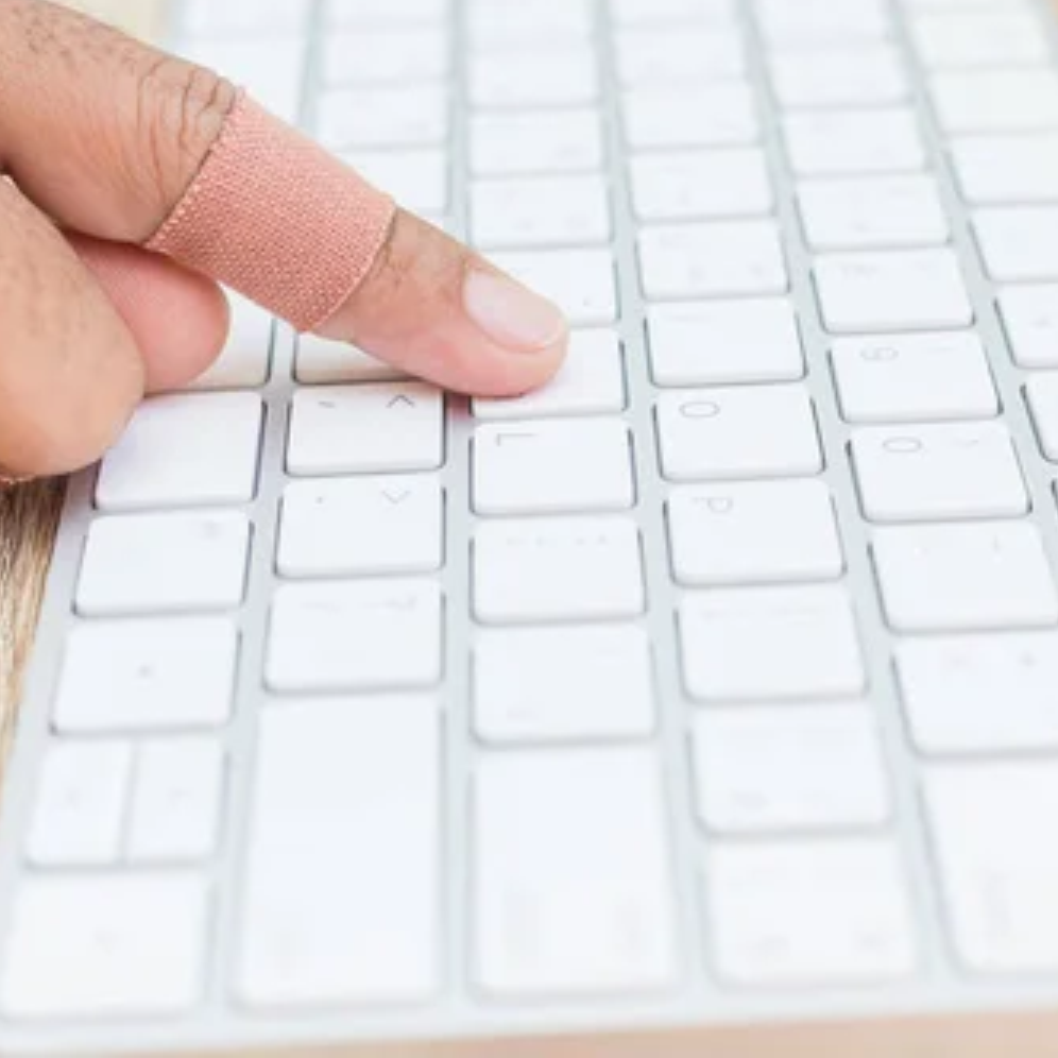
What's the distance between the point at <992, 756> and the white key at <342, 855>? Reply in plain English.
Answer: About 5.7cm, straight-line.
For the log: distance between the point at <144, 106> and the point at <855, 7>? Reply in plain English.
Answer: Just about 12.2cm.
Depth estimate for the white key at <342, 855>, please. Reply in plain English.
Answer: About 27.3cm from the camera.
Compute the depth of the point at <992, 756> in camera coordinates. Reply in plain English.
Answer: It's roughly 27.8cm from the lens.
I want the one farther from the camera, the point at <855, 7> or the point at <144, 106>. Reply in plain English.
Answer: The more distant is the point at <855, 7>.
How far is the point at <916, 266> from me, looking through this camera? Reply in plain English.
Answer: That's 34.8cm.
